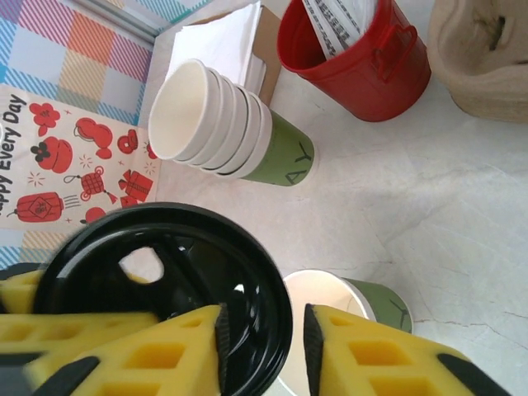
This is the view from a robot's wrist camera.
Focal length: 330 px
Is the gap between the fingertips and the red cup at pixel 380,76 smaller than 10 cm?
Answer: Nope.
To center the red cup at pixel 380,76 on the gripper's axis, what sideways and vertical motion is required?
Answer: Right 9.4 cm, up 4.7 cm.
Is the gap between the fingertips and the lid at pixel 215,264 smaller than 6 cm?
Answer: Yep.
